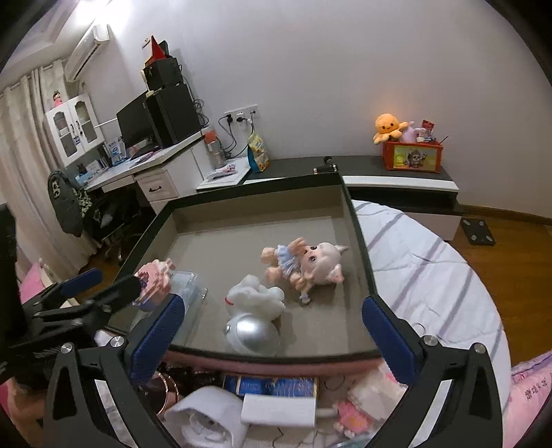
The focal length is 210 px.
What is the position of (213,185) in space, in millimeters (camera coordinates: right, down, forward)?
(-343, -301, 1194)

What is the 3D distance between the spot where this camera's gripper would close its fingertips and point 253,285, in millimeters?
42

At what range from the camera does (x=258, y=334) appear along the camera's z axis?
14.6 cm

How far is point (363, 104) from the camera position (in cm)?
95.1

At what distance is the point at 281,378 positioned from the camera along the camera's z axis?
14.1 cm

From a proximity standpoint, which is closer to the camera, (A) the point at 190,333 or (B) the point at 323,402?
(B) the point at 323,402

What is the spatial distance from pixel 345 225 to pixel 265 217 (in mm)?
119

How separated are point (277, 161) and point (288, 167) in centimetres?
14.8

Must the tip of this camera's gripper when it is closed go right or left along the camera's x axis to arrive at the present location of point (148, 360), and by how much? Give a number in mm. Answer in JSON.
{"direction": "left", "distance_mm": 50}

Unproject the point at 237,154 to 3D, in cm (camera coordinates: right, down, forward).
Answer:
(-23.7, -57.5, 139.8)

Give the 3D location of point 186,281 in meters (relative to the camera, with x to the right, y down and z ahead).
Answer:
(-0.091, 0.048, 0.212)

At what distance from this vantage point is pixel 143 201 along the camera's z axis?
2015mm

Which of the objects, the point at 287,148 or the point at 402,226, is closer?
the point at 402,226

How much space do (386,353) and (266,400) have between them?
8.8 cm

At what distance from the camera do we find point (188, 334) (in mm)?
194

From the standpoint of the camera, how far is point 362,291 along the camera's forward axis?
0.171m

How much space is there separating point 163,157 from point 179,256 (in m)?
0.913

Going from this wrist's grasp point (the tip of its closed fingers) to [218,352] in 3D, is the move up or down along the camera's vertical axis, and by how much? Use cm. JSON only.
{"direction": "down", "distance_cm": 4.4}

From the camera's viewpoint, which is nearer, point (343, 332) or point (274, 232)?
point (343, 332)

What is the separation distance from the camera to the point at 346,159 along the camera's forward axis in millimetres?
1140

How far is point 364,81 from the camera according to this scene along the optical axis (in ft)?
2.803

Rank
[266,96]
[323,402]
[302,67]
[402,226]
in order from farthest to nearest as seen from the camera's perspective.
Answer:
[266,96], [302,67], [402,226], [323,402]

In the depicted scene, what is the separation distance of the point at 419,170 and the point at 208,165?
1.284 meters

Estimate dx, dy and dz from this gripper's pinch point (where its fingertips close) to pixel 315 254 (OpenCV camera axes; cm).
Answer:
(3.9, -2.0, 6.5)

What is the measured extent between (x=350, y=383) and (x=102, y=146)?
2.725 m

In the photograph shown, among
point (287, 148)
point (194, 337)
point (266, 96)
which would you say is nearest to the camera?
point (194, 337)

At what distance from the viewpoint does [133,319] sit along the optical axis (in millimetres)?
219
